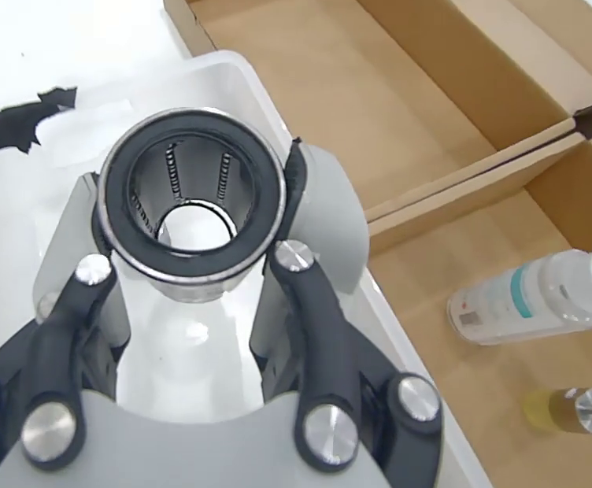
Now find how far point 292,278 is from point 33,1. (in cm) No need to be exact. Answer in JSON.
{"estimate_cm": 47}
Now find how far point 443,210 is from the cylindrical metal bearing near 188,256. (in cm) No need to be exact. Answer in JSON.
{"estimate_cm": 21}
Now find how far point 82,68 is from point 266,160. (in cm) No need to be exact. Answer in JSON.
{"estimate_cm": 32}
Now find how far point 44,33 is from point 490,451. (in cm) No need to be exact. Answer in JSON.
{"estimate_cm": 52}
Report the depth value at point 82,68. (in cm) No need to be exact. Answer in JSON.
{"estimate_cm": 32}
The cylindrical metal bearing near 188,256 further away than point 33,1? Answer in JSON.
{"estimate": false}
